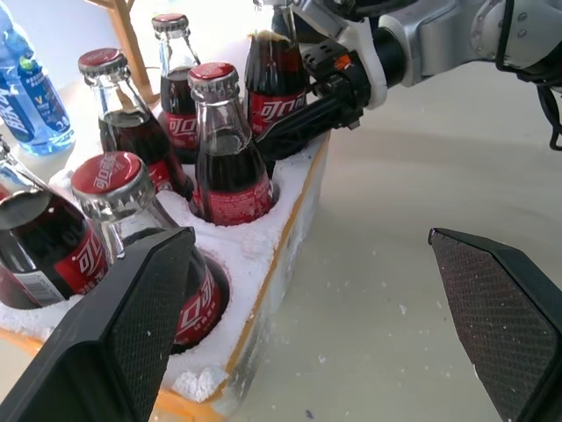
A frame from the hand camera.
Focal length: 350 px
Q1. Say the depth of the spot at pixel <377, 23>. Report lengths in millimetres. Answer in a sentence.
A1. Along the camera's viewing axis, the spot at pixel <377, 23> is 273 mm out.

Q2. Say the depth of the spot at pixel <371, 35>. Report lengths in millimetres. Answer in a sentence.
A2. Along the camera's viewing axis, the spot at pixel <371, 35> is 256 mm out.

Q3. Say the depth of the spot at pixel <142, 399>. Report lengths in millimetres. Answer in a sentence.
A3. Along the camera's viewing axis, the spot at pixel <142, 399> is 68 mm out.

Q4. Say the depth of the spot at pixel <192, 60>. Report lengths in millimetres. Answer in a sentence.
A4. Along the camera's viewing axis, the spot at pixel <192, 60> is 289 mm out.

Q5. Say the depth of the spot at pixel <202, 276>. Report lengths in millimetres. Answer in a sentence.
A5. Along the camera's viewing axis, the spot at pixel <202, 276> is 175 mm out.

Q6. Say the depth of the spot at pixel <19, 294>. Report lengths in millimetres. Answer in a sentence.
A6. Along the camera's viewing axis, the spot at pixel <19, 294> is 194 mm out.

